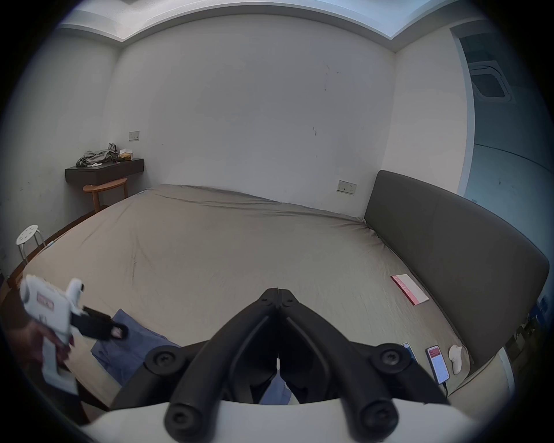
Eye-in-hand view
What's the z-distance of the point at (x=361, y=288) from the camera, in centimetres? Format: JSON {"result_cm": 57.8}
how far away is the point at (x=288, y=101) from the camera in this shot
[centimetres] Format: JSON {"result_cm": 107.9}
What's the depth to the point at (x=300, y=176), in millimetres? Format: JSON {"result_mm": 1327}
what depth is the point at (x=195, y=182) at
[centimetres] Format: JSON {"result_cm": 135.8}
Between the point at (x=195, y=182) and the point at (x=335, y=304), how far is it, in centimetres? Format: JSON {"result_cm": 143.0}
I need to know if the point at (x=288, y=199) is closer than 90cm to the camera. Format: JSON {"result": false}
